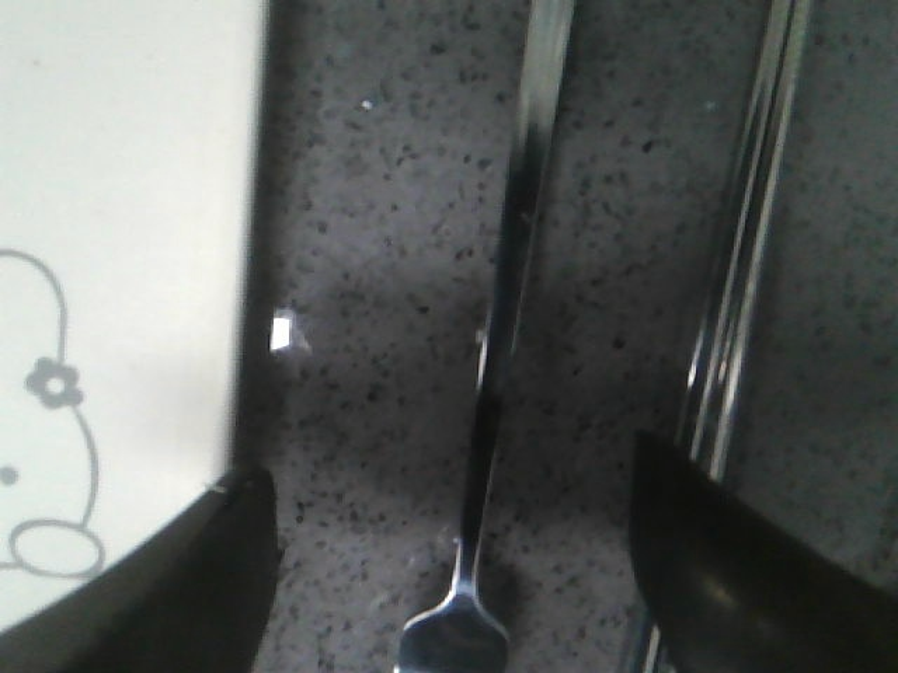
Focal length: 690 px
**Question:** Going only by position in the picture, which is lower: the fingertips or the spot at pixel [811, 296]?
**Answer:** In the picture, the fingertips appear lower than the spot at pixel [811, 296].

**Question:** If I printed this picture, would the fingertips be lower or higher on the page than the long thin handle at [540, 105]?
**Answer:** The fingertips are lower in the picture.

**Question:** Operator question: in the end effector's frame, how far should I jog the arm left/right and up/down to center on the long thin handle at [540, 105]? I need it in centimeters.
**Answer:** You'd move 1.6 cm right and 6.2 cm up.

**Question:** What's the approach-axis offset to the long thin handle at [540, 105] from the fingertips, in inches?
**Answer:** Still 2.0 in.

